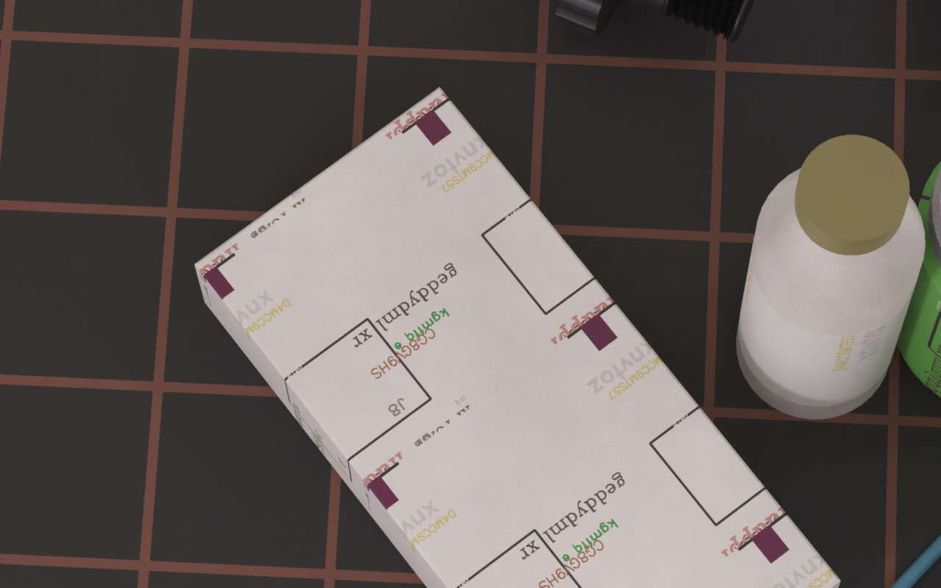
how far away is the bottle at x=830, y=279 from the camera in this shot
106.8 cm.
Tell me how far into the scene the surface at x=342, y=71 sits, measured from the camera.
121.7 cm.
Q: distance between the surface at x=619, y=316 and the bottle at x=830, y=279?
9.9 cm.
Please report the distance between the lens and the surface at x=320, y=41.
122.0 cm.
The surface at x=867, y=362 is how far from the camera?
113.2 cm.
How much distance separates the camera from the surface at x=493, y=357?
114.7 cm.
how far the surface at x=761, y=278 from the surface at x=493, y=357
9.4 cm.
